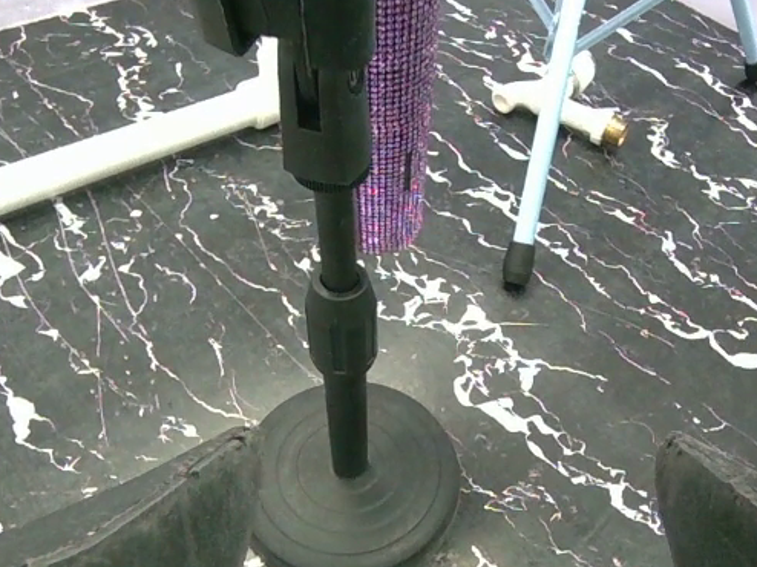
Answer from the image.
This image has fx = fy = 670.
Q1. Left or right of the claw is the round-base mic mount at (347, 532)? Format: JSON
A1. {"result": "left"}

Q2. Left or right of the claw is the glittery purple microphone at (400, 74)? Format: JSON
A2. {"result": "left"}

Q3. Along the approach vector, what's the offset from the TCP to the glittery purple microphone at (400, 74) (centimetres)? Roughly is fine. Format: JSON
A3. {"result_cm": 11}

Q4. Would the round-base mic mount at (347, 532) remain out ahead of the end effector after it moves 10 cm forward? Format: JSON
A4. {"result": false}

